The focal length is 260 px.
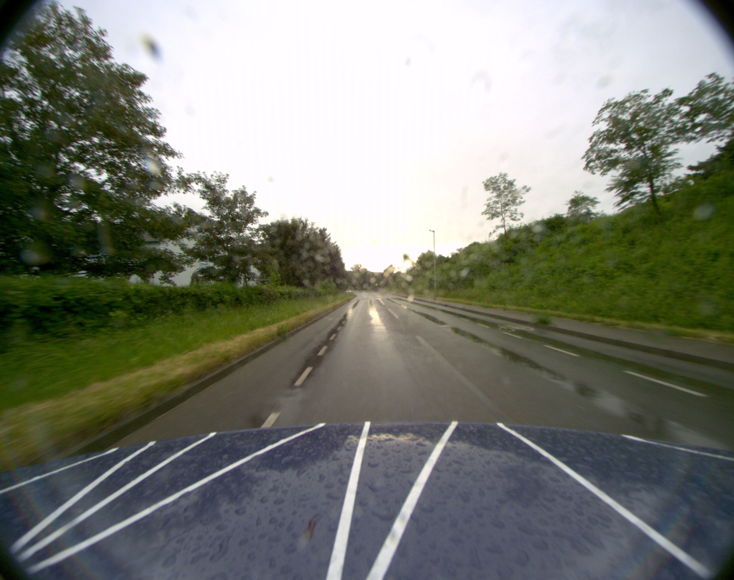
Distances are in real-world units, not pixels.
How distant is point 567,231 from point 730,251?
15.3 m

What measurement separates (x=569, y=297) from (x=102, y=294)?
17.2 meters

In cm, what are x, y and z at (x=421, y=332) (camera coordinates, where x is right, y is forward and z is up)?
(201, 969, -147)

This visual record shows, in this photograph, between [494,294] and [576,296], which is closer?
[576,296]

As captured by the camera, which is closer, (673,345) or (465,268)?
(673,345)

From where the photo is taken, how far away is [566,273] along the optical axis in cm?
1466

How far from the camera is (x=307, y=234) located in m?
32.6

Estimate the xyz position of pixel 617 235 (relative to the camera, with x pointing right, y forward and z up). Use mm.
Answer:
(14521, 15021, 3338)

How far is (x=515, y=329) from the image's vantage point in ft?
31.3

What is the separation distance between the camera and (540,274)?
16509 mm

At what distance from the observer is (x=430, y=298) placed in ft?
103

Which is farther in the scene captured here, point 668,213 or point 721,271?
point 668,213

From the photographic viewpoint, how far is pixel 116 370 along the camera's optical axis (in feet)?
14.0

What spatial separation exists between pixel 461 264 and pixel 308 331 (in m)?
25.2

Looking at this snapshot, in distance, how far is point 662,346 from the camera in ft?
19.4

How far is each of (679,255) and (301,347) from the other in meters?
13.8

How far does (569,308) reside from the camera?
1145 centimetres

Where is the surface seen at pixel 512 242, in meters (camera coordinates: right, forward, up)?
(12.97, 23.11, 4.52)

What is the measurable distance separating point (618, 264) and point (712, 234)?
2.65 meters

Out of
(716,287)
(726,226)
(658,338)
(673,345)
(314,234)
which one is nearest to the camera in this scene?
(673,345)

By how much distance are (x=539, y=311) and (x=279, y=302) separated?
56.9ft

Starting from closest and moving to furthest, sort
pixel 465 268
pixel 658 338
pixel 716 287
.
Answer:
pixel 658 338 < pixel 716 287 < pixel 465 268

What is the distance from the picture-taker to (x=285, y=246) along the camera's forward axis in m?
28.8
